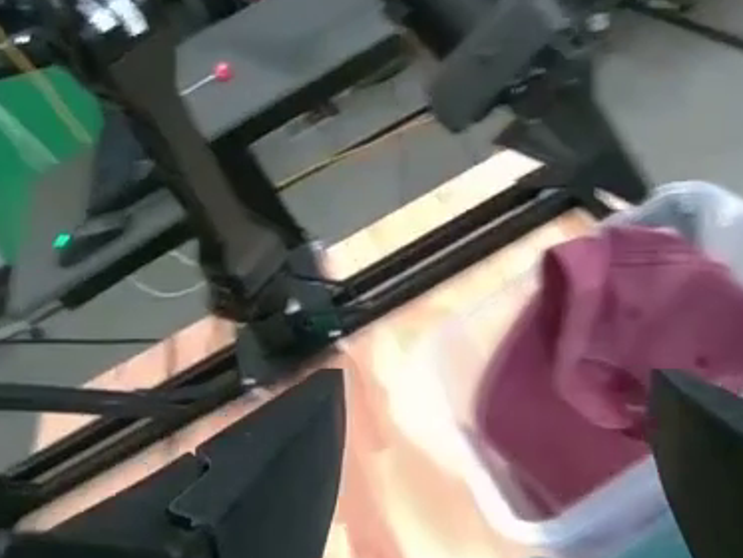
<question>If the gripper must move away from the maroon hat at (640, 309), should it shift right or left in this view?</question>
<answer>Left</answer>
<question>Taking min over x of the image's centre point and the maroon hat at (640, 309), which would be picked, the object or the centre?</question>
<answer>The centre</answer>
